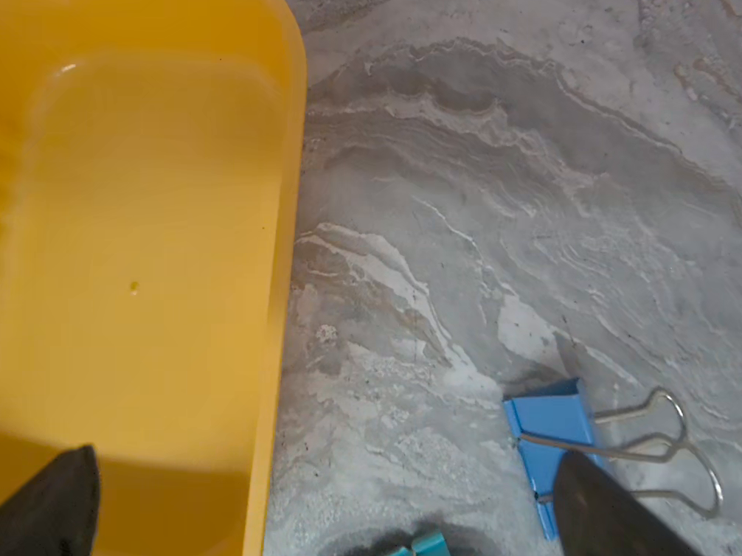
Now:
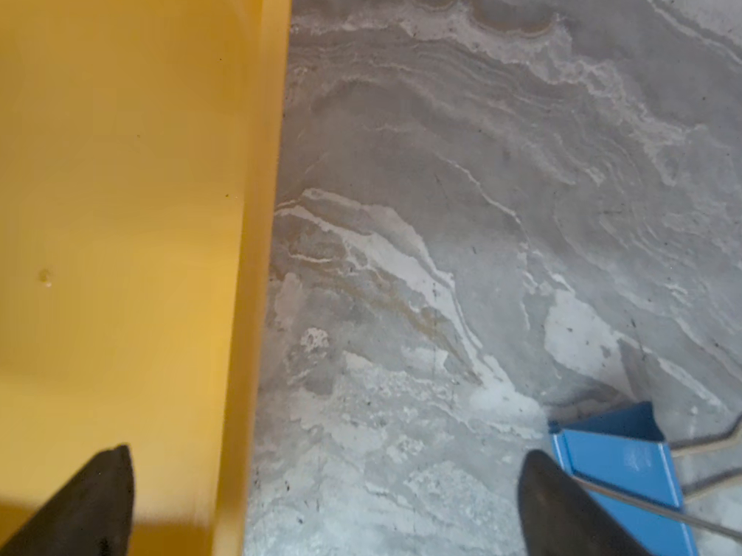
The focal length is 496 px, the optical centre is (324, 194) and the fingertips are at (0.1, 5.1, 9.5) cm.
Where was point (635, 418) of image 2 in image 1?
[565, 388]
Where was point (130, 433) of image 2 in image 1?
[187, 404]
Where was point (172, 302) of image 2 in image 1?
[222, 305]
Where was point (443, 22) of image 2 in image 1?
[415, 106]
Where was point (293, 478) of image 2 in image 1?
[311, 440]
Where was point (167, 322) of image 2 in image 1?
[218, 320]
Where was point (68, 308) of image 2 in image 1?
[147, 308]
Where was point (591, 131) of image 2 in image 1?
[524, 179]
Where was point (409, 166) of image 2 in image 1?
[394, 206]
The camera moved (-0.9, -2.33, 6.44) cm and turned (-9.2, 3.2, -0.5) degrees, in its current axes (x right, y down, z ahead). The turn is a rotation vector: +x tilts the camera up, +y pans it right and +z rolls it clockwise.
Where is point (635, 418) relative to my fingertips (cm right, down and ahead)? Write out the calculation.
In image 1: (565, 388)
Lens distortion: small
Without the rotation = (565, 388) rotated by (9.2, -3.2, 0.5) degrees = (520, 299)
Disparity in y = 299 − 418 = -119 px
Pixels from centre = 299 − 194 = 105 px
Depth = (focal length × move down − pixels from centre × move ahead) ÷ disparity = (496 × (-2.33) − 105 × 6.44) ÷ (-119) = (-1155.68 − 676.2) ÷ (-119) = -1831.88 ÷ (-119) = 15.4 cm
Right of the camera ≈ 9.7 cm
Down from the camera ≈ 6.6 cm
Offset = (right, down, depth) − fingertips = (9.7, 6.6, 15.4) − (0.1, 5.1, 9.5) = (9.6, 1.5, 5.9) cm
If I closed now, would that point be between the fingertips? no
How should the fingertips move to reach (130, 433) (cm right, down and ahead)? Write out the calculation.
In image 1: (187, 404)
Lens distortion: small
Without the rotation = (187, 404) rotated by (9.2, -3.2, 0.5) degrees = (163, 317)
Disparity in y = 317 − 433 = -116 px
Pixels from centre = 317 − 194 = 123 px
Depth = (focal length × move down − pixels from centre × move ahead) ÷ disparity = (496 × (-2.33) − 123 × 6.44) ÷ (-116) = (-1155.68 − 792.12) ÷ (-116) = -1947.8 ÷ (-116) = 16.8 cm
Right of the camera ≈ -6.6 cm
Down from the camera ≈ 7.6 cm
Offset = (right, down, depth) − fingertips = (-6.6, 7.6, 16.8) − (0.1, 5.1, 9.5) = (-6.7, 2.5, 7.3) cm
If I closed now, would that point be between the fingertips? no
